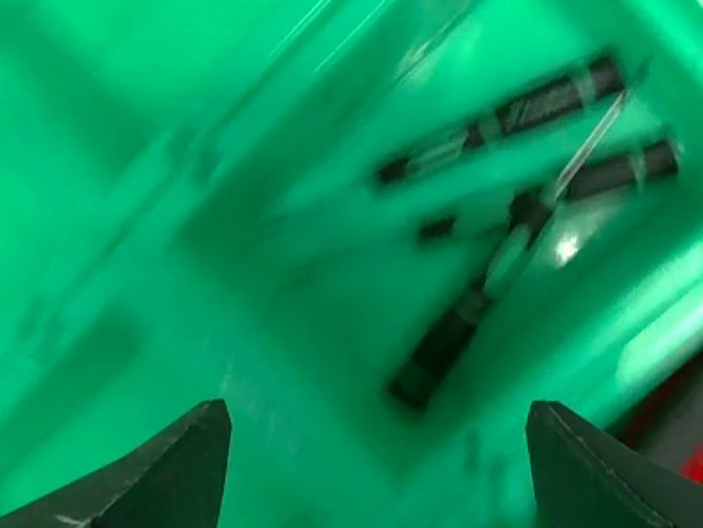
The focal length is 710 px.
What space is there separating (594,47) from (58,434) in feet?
0.85

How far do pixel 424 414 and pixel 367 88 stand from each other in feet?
0.38

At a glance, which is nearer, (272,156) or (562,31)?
(272,156)

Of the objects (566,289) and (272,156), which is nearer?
(272,156)

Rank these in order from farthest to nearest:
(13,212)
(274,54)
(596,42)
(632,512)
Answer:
(13,212)
(596,42)
(274,54)
(632,512)

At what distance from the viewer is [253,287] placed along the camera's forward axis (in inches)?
9.12

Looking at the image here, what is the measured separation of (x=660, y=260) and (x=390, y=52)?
0.11 m

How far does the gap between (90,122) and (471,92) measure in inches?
5.19

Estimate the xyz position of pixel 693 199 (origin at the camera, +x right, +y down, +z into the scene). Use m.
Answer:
(0.110, -0.021, 0.221)

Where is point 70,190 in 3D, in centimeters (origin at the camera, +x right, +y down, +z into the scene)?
(-8.2, -2.1, 21.1)

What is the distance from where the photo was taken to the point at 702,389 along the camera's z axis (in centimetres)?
20.6

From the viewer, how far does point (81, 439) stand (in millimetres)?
297

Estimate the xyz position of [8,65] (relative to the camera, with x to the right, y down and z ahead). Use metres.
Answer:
(-0.100, -0.058, 0.212)

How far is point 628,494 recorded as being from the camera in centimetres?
8.9

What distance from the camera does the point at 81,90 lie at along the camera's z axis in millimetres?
258

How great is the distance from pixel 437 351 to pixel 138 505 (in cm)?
17.3

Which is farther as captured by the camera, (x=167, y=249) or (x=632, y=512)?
(x=167, y=249)

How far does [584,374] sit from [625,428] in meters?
0.05

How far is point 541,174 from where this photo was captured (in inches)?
10.09

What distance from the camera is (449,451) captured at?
197 mm

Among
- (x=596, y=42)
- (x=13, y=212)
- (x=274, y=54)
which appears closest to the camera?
(x=274, y=54)

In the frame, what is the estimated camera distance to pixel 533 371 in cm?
19.4

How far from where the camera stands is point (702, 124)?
226 mm
